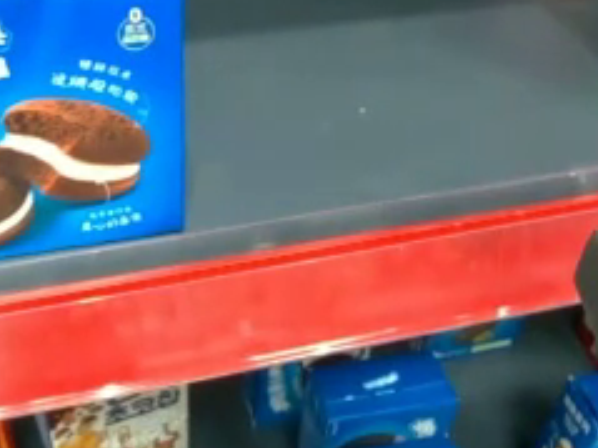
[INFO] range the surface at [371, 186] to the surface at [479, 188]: 0.039 m.
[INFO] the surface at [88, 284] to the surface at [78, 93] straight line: 0.063 m.
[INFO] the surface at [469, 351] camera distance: 0.767 m.
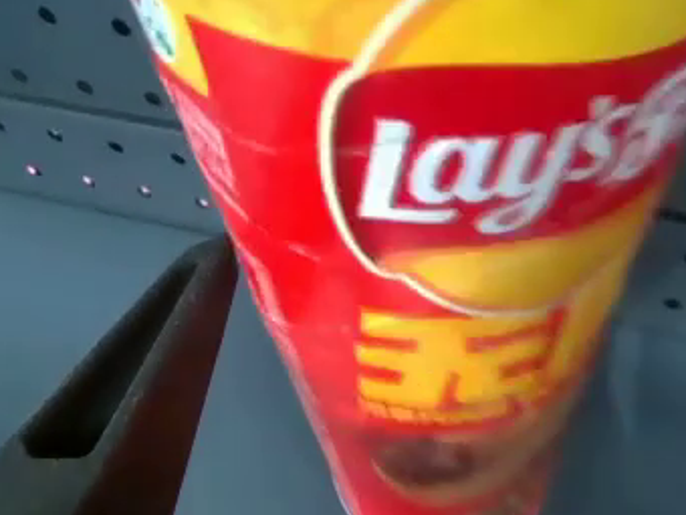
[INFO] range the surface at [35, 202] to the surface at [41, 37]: 0.125 m.
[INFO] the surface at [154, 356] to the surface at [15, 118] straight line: 0.210 m.
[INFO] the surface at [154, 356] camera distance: 0.094 m.
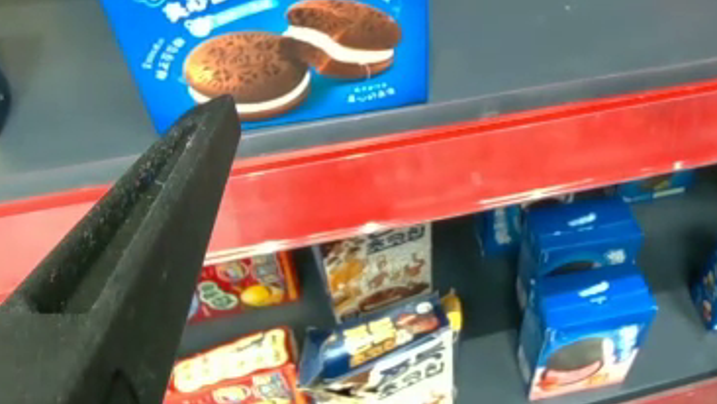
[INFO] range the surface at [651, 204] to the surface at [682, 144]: 0.465 m.
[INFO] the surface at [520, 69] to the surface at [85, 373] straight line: 0.242 m.
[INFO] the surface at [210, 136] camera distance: 0.114 m.
